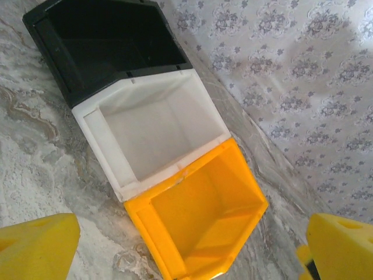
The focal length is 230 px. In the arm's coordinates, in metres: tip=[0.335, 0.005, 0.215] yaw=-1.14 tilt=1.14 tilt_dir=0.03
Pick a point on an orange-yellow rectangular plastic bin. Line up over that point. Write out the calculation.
Orange-yellow rectangular plastic bin: at (201, 222)
Where the gripper would land: (60, 256)
Offset right in the image ≈ 0.185 m
Offset up in the image ≈ 0.058 m
Image right, in the arm's axes = (cos(yaw), sin(yaw)) = (cos(-1.14), sin(-1.14)) = (0.418, -0.909)
Image up, in the arm's axes = (-sin(yaw), cos(yaw)) = (0.909, 0.418)
Move = offset right · image right + offset up · image up = 0.185 · (0.418, -0.909) + 0.058 · (0.909, 0.418) = (0.130, -0.144) m
Target = tip + move = (0.335, 0.005) + (0.130, -0.144) = (0.465, -0.139) m
Length of the move = √(0.130² + (-0.144)²) = 0.194 m
Lined up to begin with (within 0.02 m)? 0.194 ≥ 0.02, so no
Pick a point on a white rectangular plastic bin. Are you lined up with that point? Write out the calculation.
White rectangular plastic bin: at (154, 137)
Where the gripper would land: (60, 256)
Offset right in the image ≈ 0.088 m
Offset up in the image ≈ 0.171 m
Image right, in the arm's axes = (cos(yaw), sin(yaw)) = (cos(-1.14), sin(-1.14)) = (0.418, -0.909)
Image up, in the arm's axes = (-sin(yaw), cos(yaw)) = (0.909, 0.418)
Move = offset right · image right + offset up · image up = 0.088 · (0.418, -0.909) + 0.171 · (0.909, 0.418) = (0.192, -0.009) m
Target = tip + move = (0.335, 0.005) + (0.192, -0.009) = (0.527, -0.004) m
Length of the move = √(0.192² + (-0.009)²) = 0.192 m
Lined up (within 0.02 m)? 0.192 ≥ 0.02, so no
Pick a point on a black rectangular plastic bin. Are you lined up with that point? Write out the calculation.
Black rectangular plastic bin: at (105, 47)
Where the gripper would land: (60, 256)
Offset right in the image ≈ -0.018 m (measured in the arm's xy plane; from this camera angle, the point appears right of the landing spot)
Offset up in the image ≈ 0.291 m
Image right, in the arm's axes = (cos(yaw), sin(yaw)) = (cos(-1.14), sin(-1.14)) = (0.418, -0.909)
Image up, in the arm's axes = (-sin(yaw), cos(yaw)) = (0.909, 0.418)
Move = offset right · image right + offset up · image up = -0.018 · (0.418, -0.909) + 0.291 · (0.909, 0.418) = (0.257, 0.138) m
Target = tip + move = (0.335, 0.005) + (0.257, 0.138) = (0.592, 0.143) m
Length of the move = √(0.257² + 0.138²) = 0.292 m
Lined up (within 0.02 m)? 0.292 ≥ 0.02, so no
